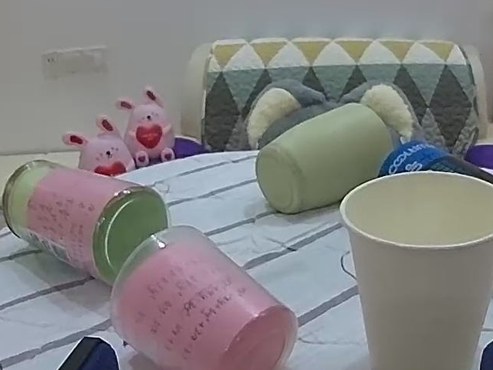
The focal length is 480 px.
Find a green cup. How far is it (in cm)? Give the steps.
Position in the image: (325, 168)
Edge pixels: (261, 191), (387, 128)
Size in pixels = √((387 - 261)² + (191 - 128)²) = 141 px
Actual size ≈ 12.1 cm
Depth = focal length · actual size / size in pixels = 480 · 12.1 / 141 = 41.2 cm
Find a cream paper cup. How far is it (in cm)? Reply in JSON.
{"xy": [425, 283], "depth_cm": 17.1}
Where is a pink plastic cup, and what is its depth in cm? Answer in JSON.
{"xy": [201, 322], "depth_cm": 18.6}
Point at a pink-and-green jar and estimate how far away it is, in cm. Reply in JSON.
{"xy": [86, 218], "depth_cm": 26.7}
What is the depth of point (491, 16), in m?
1.145
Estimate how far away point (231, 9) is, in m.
1.216
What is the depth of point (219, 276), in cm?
20.4
